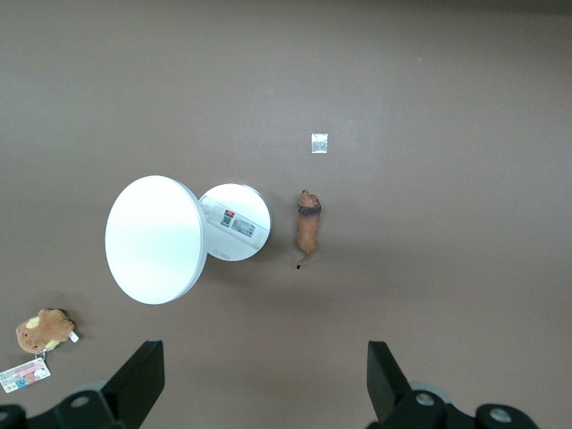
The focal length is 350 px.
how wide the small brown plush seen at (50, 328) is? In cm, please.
5.7 cm
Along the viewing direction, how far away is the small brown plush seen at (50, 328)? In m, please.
0.559 m
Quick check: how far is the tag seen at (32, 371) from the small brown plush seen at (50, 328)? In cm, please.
10.8 cm
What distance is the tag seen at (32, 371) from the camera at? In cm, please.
59.5 cm
